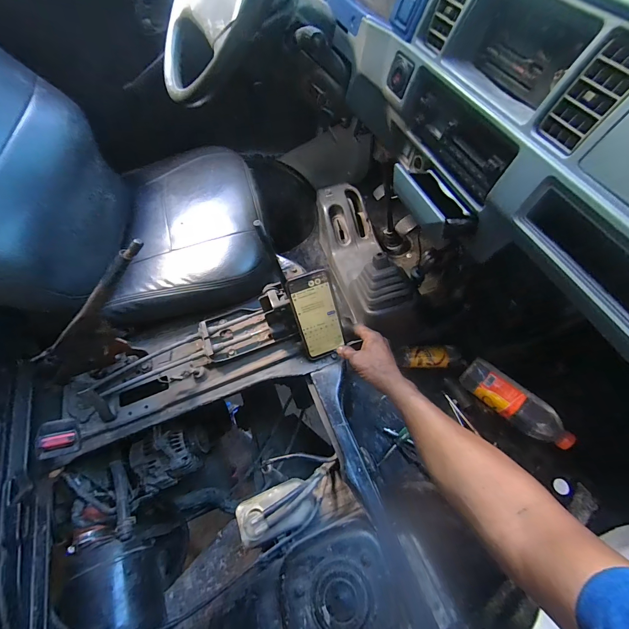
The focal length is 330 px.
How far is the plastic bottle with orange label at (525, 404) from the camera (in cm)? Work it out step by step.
Edge pixels: (466, 369), (572, 445)
Physical span parallel to the image plane ≈ 30.4 cm
Span in the image = √((572 - 466)² + (445 - 369)²) = 130 px
Distance = focal length · physical span / span in the image = 330 · 30.4 / 130 = 77.2 cm
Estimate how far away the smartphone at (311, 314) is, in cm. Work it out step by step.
Edge pixels: (304, 274), (329, 353)
Physical span parallel to the image plane ≈ 15.0 cm
Span in the image = √((329 - 304)² + (353 - 274)²) = 83 px
Distance = focal length · physical span / span in the image = 330 · 15.0 / 83 = 59.6 cm
